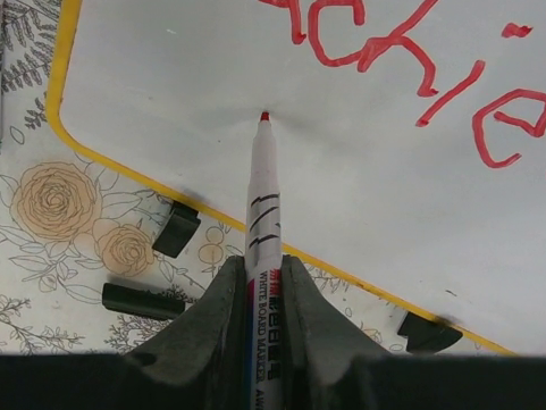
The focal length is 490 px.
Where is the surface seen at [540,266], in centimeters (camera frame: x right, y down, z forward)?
(11.6, 2.7, 21.3)

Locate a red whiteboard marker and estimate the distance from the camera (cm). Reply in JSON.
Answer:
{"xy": [262, 202], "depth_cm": 14.4}

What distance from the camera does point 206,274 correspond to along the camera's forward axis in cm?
25.9

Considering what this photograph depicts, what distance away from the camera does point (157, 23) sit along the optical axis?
15.8 cm

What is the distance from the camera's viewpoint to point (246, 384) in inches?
4.16

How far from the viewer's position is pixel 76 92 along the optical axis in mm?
188

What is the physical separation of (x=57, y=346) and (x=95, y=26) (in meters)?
0.17

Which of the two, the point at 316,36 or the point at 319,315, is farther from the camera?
the point at 316,36

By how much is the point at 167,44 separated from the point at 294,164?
0.07 metres

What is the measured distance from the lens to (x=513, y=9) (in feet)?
0.43

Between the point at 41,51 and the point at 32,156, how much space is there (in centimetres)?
4.9

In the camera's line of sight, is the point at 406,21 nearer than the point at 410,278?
Yes

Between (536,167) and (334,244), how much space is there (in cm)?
9.5

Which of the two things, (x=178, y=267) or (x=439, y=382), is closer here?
(x=439, y=382)

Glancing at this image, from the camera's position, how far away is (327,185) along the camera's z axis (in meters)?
0.20

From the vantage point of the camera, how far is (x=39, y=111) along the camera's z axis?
0.23 metres

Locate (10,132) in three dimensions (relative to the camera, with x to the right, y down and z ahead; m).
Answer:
(-0.123, -0.034, 0.227)

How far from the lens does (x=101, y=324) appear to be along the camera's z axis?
252mm
